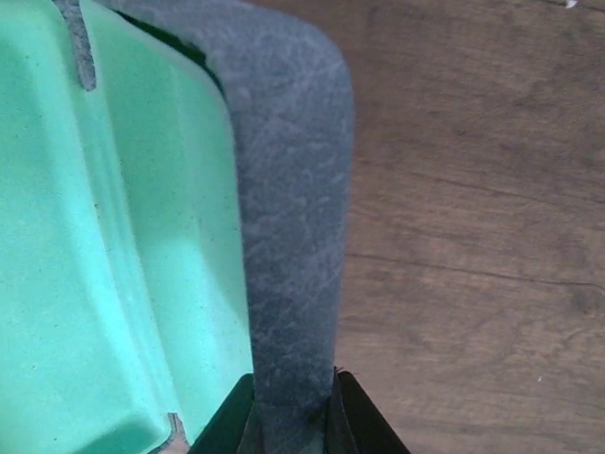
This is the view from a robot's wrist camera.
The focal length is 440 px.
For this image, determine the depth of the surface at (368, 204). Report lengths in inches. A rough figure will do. The camera is 8 inches from the surface at (368, 204).
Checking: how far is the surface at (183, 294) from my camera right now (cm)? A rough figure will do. It's 15 centimetres away.
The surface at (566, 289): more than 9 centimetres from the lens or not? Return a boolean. True
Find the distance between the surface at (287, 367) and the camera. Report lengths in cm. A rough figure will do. That's 7 centimetres.
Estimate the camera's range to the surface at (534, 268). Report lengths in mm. Estimated at 218 millimetres.
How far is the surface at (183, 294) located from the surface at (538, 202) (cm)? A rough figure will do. They're about 17 centimetres apart.
